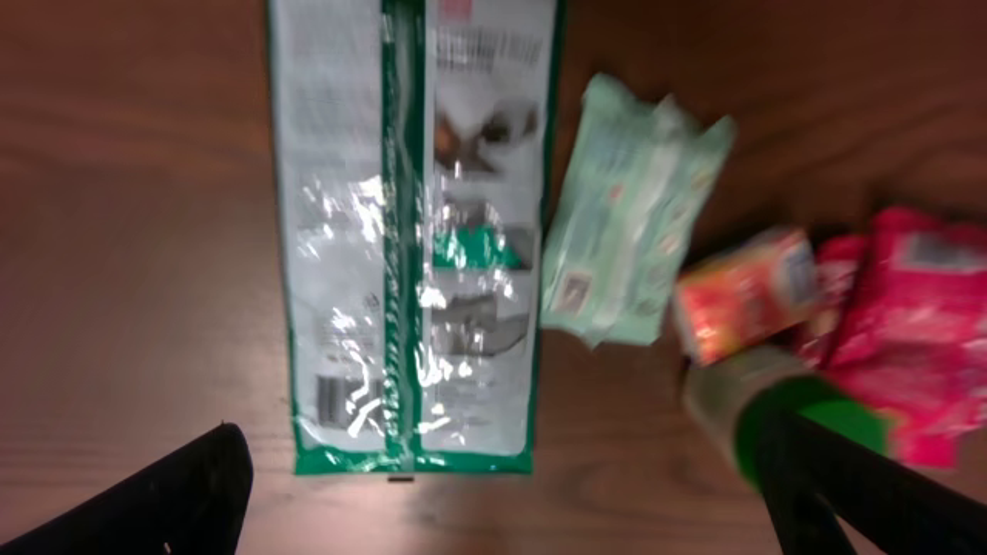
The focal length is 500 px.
Operator: Is my end effector aligned on the long green-and-white package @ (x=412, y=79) inside 28 millimetres? Yes or no?
Robot: no
Operator: Would the long green-and-white package remain out ahead of the end effector after it moves 260 millimetres forward? Yes or no?
Robot: no
Operator: How far is the pale green packet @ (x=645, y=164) displaced sideways from the gripper fingers? [millimeters]
Robot: 76 to the right
Operator: The pale green packet — how far ahead of the fingertips along the approach axis? [millimeters] Just the number.
Robot: 175
Operator: vertical offset, wrist-cam image, gripper line to the pale green packet
[millimeters]
Robot: 19 up
